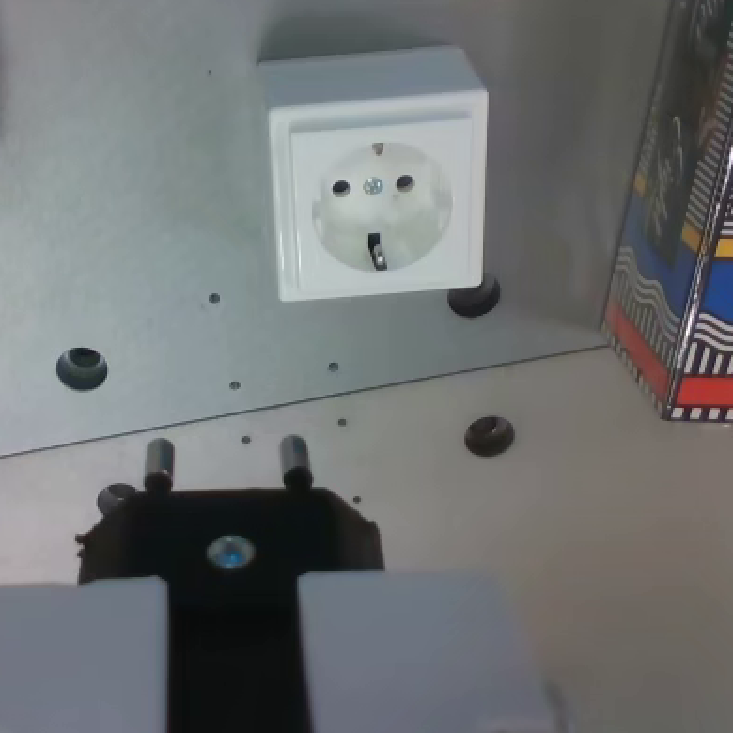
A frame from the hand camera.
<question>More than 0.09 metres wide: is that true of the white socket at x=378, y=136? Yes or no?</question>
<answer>No.</answer>
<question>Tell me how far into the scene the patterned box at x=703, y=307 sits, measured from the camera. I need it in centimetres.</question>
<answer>33.0 centimetres.</answer>
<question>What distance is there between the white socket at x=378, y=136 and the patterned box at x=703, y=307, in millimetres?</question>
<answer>108 millimetres.</answer>
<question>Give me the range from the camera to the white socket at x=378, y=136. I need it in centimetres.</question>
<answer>31.4 centimetres.</answer>
